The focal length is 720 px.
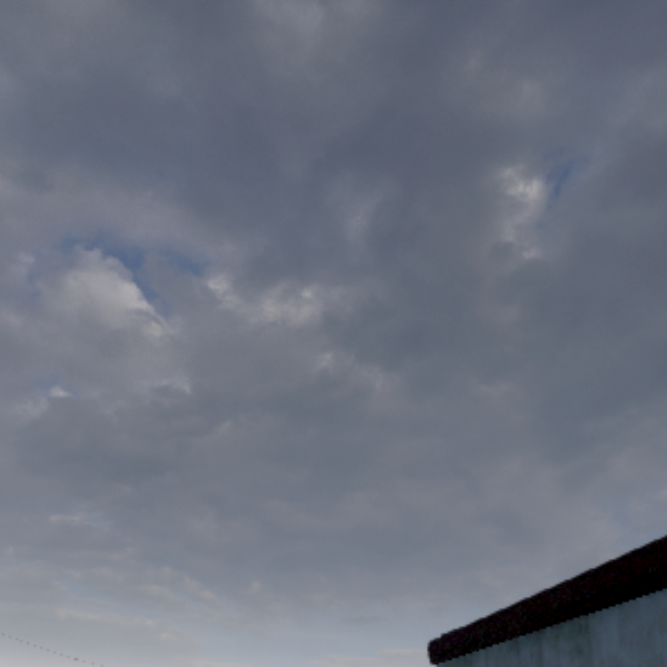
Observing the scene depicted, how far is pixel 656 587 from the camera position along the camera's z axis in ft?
13.6

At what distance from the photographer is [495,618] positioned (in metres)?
6.34

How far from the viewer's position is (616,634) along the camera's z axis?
4.54 meters

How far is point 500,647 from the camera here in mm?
6332

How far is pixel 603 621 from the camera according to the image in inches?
186

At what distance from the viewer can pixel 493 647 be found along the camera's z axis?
6486 millimetres

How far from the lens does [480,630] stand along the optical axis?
21.9ft
